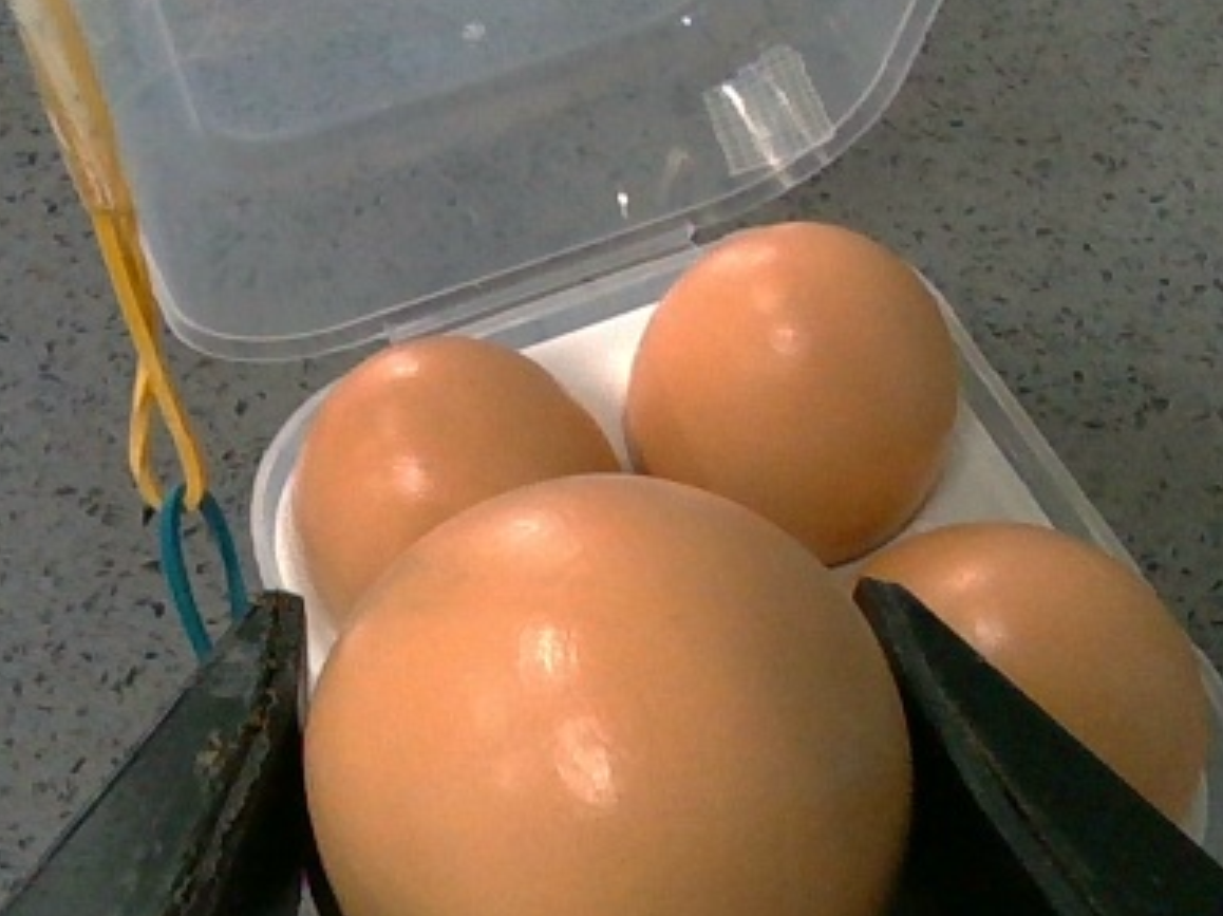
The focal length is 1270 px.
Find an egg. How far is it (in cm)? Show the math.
Location: (603, 778)
Edge pixels: (305, 782), (910, 782)
Span in the image = 910 - 305 = 605 px
Actual span ≈ 3.8 cm
Distance from the camera = focal length × actual span / span in the image = 1270 × 3.8 / 605 = 8.0 cm
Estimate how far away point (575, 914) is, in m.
0.073
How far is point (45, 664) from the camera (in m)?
0.193
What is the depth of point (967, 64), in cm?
25.6
